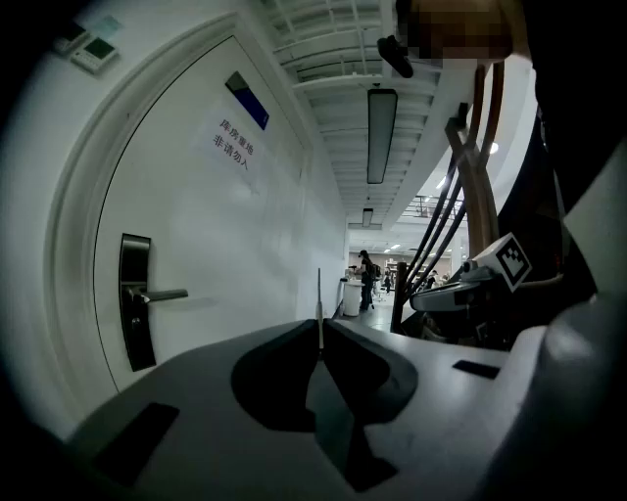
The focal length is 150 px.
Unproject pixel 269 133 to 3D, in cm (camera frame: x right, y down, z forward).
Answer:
(-24.3, -61.5, 65.4)

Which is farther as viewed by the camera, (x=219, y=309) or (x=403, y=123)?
(x=403, y=123)

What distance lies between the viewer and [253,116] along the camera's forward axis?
51.7 centimetres

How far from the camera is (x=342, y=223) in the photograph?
3.25 m

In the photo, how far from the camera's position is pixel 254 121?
1.743 ft

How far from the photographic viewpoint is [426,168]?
1.50 m

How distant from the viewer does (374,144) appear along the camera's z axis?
1162 mm

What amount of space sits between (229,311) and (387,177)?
8.618 feet

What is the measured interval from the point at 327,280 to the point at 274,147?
1782mm

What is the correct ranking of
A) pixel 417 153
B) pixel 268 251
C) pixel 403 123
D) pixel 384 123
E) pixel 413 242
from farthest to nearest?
pixel 413 242 → pixel 417 153 → pixel 403 123 → pixel 384 123 → pixel 268 251

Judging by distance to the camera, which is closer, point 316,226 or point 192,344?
point 192,344

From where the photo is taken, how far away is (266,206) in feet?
2.36

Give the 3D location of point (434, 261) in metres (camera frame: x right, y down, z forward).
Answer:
(1.317, 0.148, 1.376)

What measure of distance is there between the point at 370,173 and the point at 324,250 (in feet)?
3.64

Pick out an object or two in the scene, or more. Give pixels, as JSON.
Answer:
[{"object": "key", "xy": [320, 298]}]

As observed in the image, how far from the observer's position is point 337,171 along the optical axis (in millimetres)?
2235

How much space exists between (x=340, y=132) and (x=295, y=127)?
87.0 cm

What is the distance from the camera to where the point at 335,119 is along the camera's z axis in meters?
1.29
